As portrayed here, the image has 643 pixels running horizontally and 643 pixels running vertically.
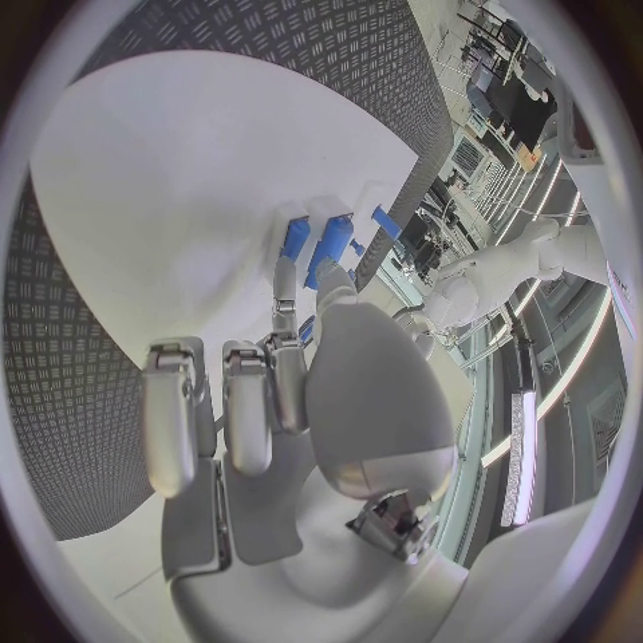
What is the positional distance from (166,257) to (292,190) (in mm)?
82

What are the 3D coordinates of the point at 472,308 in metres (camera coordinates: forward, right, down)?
(0.287, 0.320, -0.020)

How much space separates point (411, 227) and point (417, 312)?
54.78 inches

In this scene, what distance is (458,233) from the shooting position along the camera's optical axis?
1.964 ft

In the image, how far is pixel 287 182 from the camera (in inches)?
3.90

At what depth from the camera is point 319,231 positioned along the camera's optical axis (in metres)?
0.136

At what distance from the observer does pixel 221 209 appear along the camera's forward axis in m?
0.079

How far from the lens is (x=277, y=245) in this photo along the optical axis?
12.2cm

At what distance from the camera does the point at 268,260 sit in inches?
5.39

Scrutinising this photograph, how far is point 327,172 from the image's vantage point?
0.117m

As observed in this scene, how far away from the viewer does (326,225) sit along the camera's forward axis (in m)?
0.135

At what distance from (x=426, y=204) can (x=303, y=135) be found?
0.807 meters

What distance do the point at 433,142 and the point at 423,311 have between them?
0.933ft

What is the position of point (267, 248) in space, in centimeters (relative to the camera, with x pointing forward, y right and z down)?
(12.7, -3.6, -4.3)

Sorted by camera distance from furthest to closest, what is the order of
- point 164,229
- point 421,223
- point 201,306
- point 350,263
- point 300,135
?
point 421,223
point 350,263
point 201,306
point 300,135
point 164,229

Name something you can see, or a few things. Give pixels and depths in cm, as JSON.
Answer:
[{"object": "board", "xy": [188, 189], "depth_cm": 5.9}]

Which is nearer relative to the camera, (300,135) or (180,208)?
(180,208)

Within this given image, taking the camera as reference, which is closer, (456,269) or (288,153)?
(288,153)
